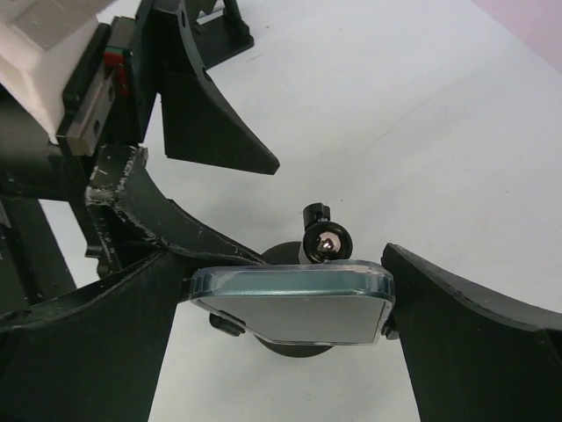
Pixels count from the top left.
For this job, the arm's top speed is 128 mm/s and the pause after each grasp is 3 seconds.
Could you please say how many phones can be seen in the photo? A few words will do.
One phone
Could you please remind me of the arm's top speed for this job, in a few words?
128 mm/s
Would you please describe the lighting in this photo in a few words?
Fairly even, soft lighting
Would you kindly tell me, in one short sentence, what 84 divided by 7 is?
84 divided by 7 is 12.
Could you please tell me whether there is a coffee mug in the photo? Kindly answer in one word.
No
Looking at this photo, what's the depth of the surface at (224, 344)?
32.6 centimetres.
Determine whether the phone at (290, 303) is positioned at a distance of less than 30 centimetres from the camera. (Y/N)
Y.
